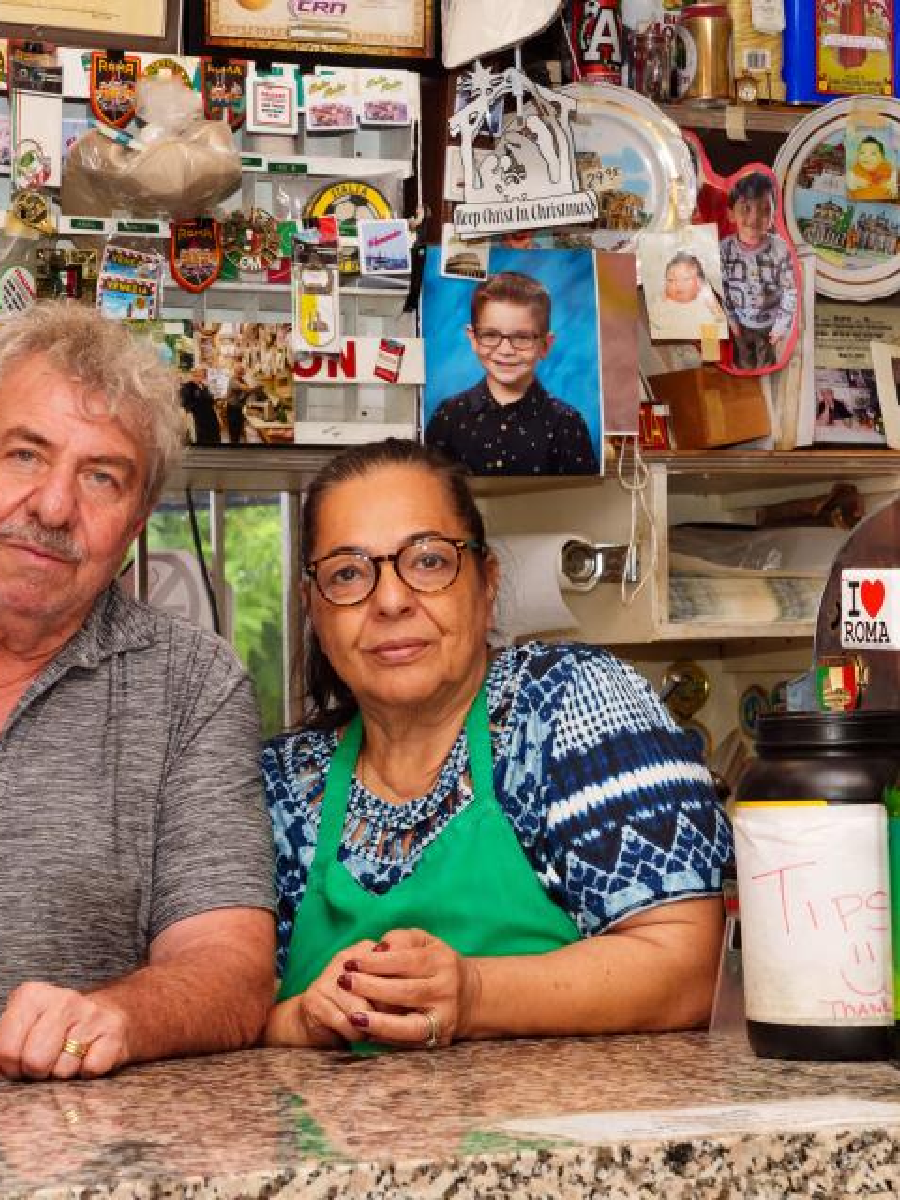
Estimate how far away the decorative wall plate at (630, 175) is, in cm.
340.2
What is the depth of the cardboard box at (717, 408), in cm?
347.1
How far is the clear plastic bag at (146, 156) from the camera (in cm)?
306.6
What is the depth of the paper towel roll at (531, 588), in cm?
333.6
